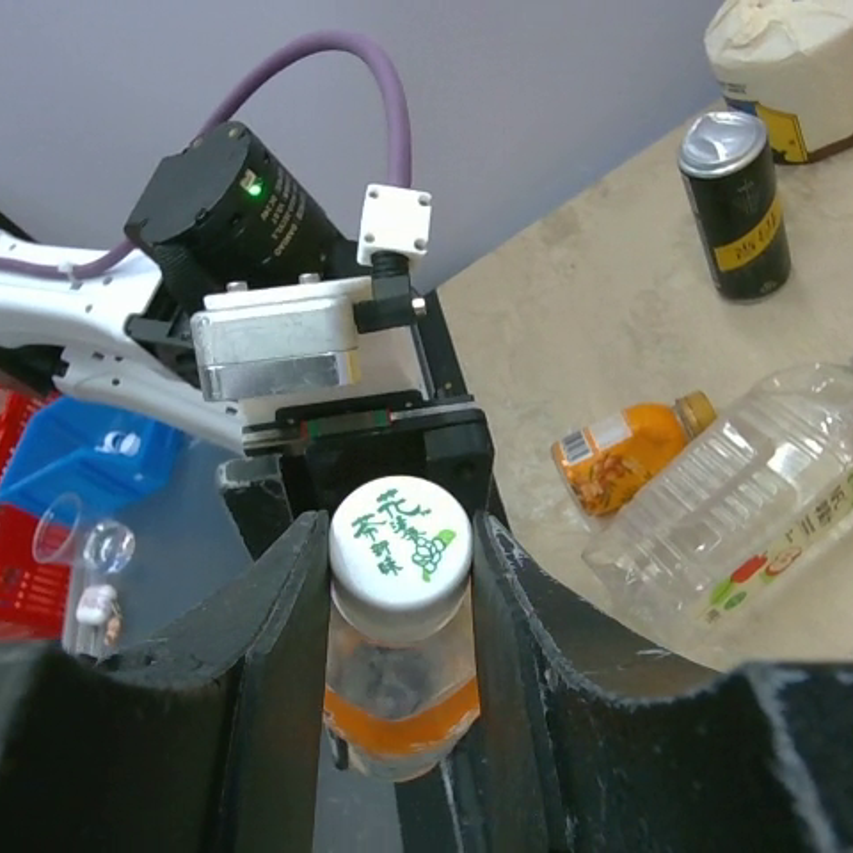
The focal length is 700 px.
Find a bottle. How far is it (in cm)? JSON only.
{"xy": [789, 470], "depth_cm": 40.7}
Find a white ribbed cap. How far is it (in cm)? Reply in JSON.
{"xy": [398, 532], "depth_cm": 13.8}
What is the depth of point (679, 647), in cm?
46.8
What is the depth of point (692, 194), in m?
0.478
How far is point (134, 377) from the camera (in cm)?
50.7
